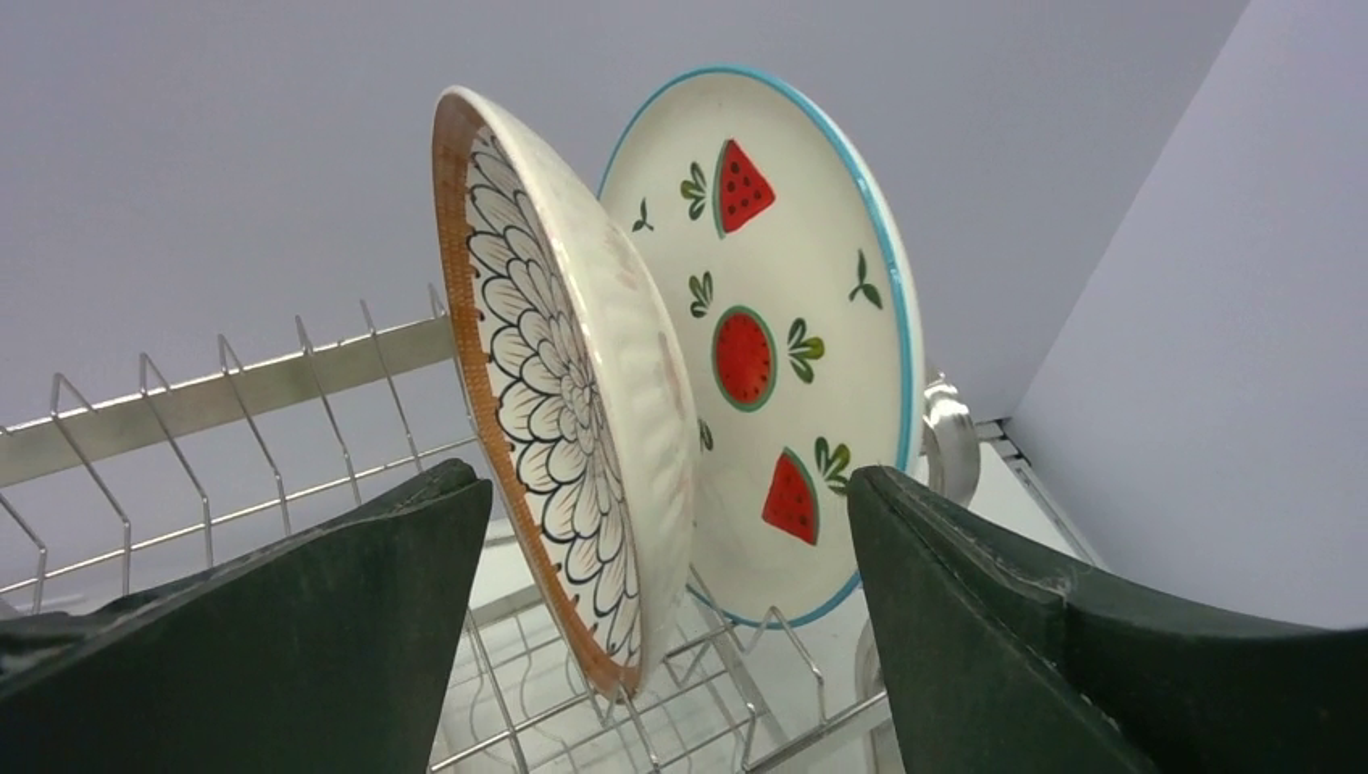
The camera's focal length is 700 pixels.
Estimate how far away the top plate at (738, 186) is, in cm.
23.0
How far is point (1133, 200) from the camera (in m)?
0.635
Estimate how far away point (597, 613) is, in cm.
26.3
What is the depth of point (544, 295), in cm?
27.8
